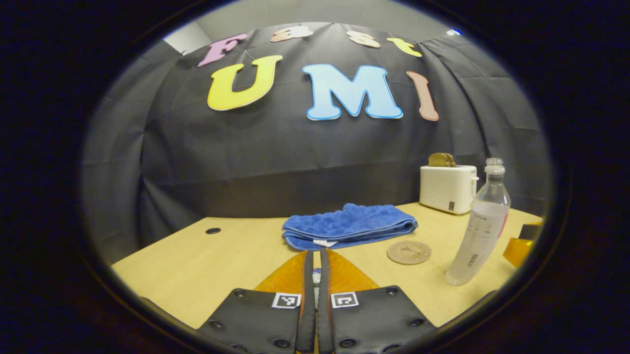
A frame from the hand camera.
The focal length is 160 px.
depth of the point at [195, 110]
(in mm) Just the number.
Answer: 470
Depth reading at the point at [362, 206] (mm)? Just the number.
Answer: 476
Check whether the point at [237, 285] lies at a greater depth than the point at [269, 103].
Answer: no
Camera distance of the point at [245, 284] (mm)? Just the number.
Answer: 202
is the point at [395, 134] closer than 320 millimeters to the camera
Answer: no
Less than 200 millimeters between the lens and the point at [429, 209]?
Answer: no
